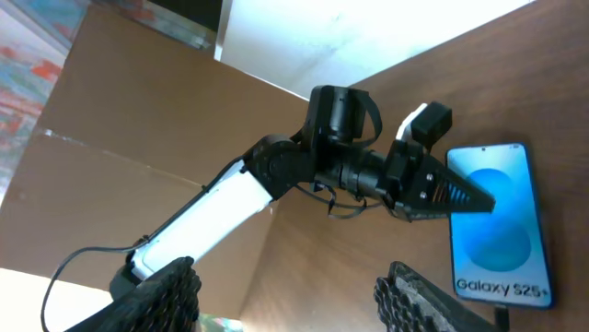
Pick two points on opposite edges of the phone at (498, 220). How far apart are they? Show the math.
Actual size ~ 16.6 cm
Edges: (493, 145), (504, 303)
Size in pixels = sqrt((504 - 493)**2 + (303 - 145)**2) = 158 px
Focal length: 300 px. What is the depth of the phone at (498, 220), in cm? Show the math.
Distance from the camera = focal length * actual size / size in pixels = 300 * 16.6 / 158 = 31.5 cm
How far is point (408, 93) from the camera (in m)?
0.563
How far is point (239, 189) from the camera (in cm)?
34.8
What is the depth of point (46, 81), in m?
2.122
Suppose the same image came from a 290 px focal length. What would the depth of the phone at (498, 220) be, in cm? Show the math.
Distance from the camera = focal length * actual size / size in pixels = 290 * 16.6 / 158 = 30.5 cm
